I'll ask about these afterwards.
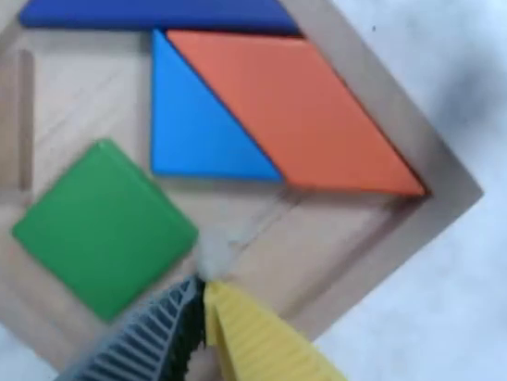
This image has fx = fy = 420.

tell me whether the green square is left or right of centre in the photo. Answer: left
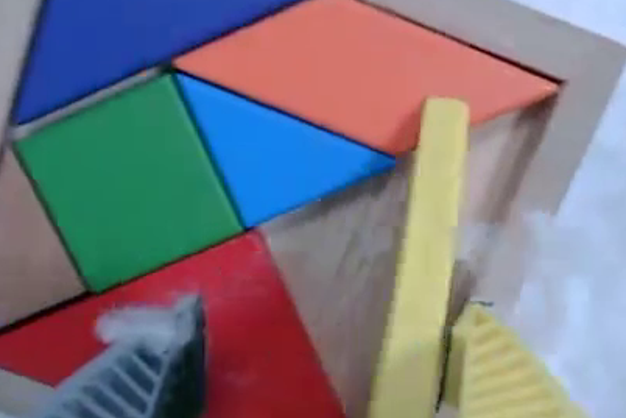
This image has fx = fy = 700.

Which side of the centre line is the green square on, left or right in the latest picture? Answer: left
